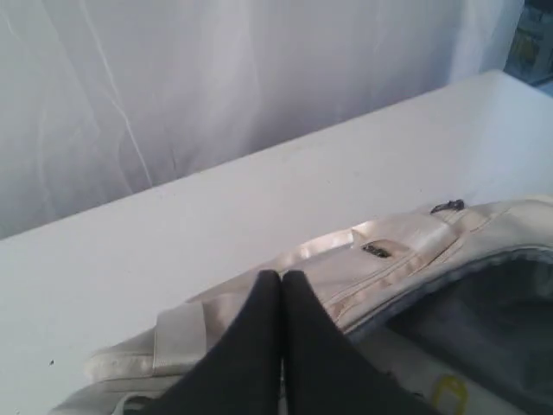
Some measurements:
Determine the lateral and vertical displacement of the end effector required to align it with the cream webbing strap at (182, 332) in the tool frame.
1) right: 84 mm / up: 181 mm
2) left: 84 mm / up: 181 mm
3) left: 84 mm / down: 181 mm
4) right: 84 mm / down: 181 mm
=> 3
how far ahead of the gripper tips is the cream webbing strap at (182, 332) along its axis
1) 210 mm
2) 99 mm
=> 1
